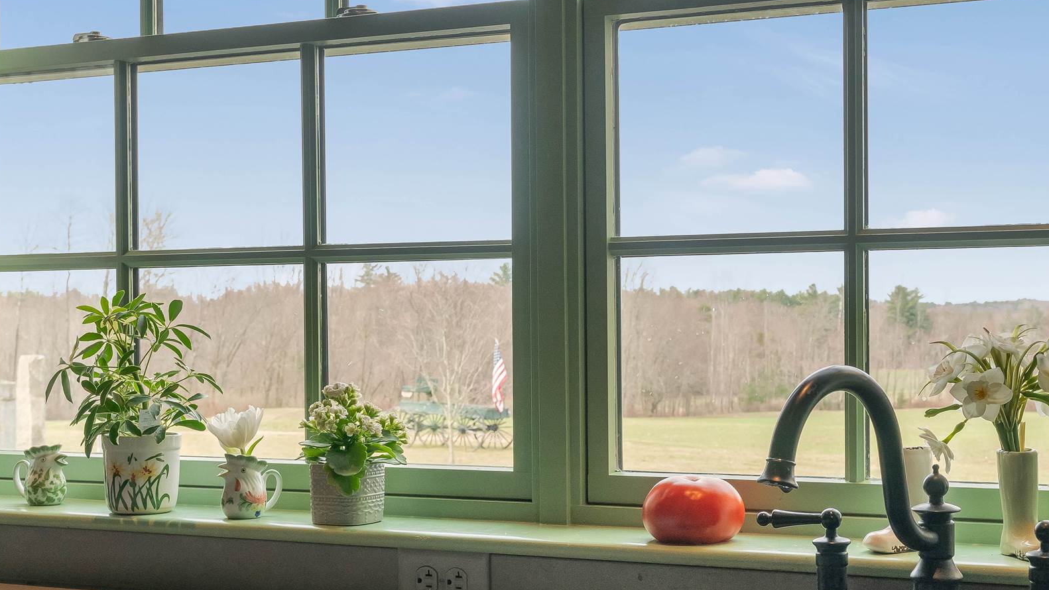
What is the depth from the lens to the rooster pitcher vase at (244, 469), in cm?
190.9
